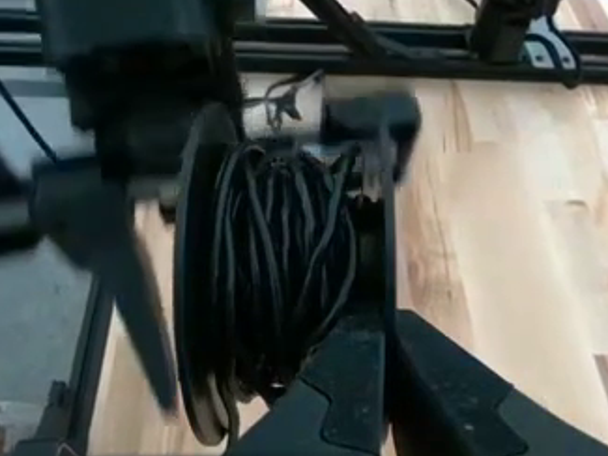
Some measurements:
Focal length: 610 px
Need depth of the spot at pixel (556, 434) from the camera. I need it in inches.
2.4 inches
The spot at pixel (32, 324) — depth? I need it in inches.
50.3 inches
Is the spot at pixel (515, 279) nearer to the camera than the spot at pixel (272, 114), or the other way round?
The spot at pixel (515, 279)
How far into the scene is the spot at pixel (133, 90), counting from the camera? I need it in inches.
8.0 inches
How far off is the spot at pixel (556, 434) from the spot at pixel (515, 279)? I need it in inches.
17.9 inches
Which is closer to where the photo was taken from, the spot at pixel (257, 159) or the spot at pixel (403, 2)?
The spot at pixel (257, 159)
Please compute the straight-line distance between the spot at pixel (257, 159) and the spot at pixel (133, 90). I need it in inches.
4.0 inches
How far is it from the spot at pixel (403, 2) over to the spot at pixel (272, 114)? I need it in inches.
10.8 inches
